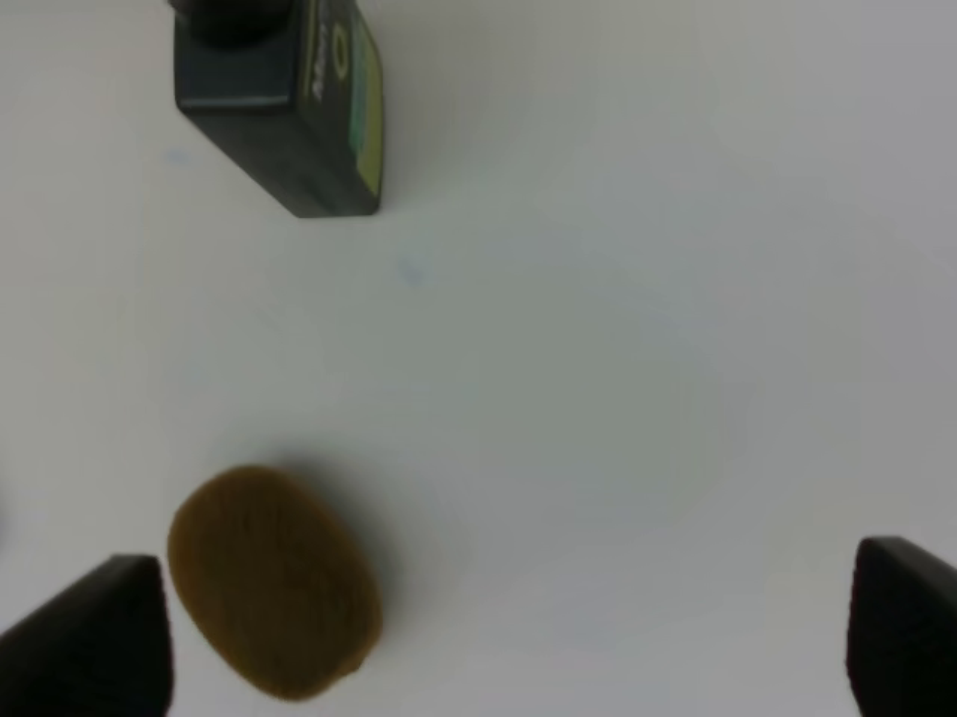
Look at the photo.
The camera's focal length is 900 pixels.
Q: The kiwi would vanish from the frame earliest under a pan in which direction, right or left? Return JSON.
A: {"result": "right"}
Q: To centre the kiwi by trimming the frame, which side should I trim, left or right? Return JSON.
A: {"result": "right"}
